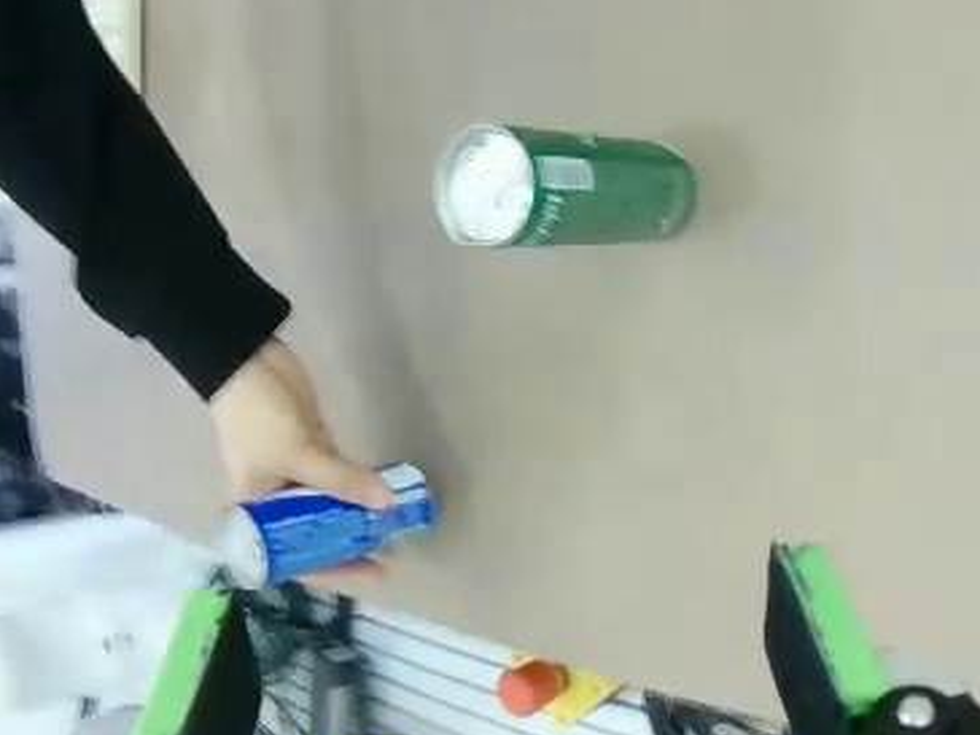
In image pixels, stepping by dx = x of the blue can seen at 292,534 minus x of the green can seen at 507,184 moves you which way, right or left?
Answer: left
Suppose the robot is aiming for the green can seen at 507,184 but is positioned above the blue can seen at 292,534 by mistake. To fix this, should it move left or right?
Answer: right
